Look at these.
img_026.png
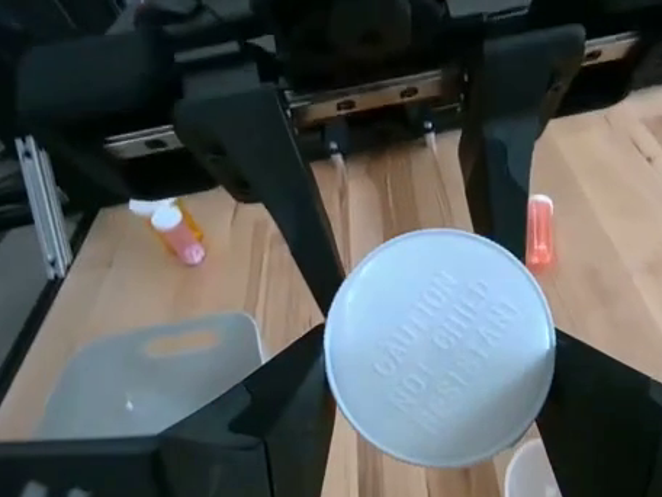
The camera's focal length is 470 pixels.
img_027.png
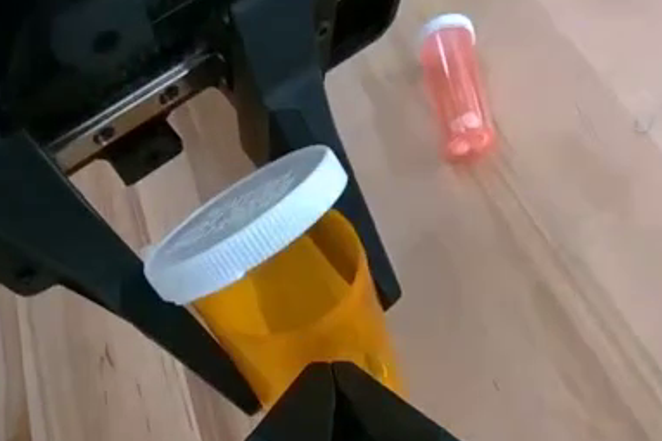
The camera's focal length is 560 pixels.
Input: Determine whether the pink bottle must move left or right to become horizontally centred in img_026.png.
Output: Right
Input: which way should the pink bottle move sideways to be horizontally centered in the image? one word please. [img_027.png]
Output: Left
